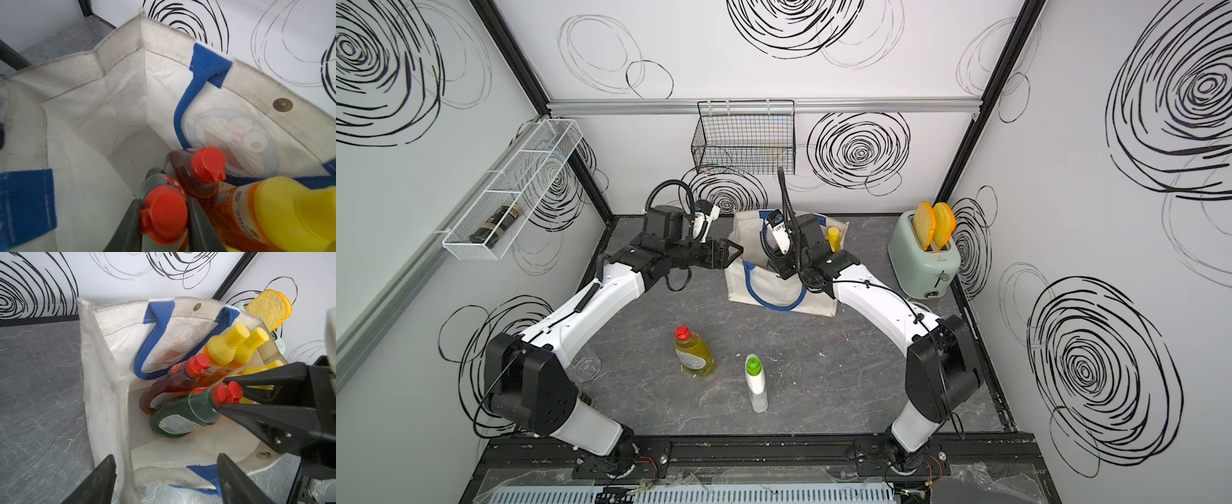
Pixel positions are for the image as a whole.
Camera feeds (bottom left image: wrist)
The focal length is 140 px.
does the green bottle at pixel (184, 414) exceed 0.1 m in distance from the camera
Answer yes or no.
Yes
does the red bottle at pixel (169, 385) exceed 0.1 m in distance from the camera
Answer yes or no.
Yes
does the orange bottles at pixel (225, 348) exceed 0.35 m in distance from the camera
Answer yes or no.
No
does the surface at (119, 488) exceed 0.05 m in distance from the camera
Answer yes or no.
Yes
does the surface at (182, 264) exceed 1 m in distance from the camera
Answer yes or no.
No
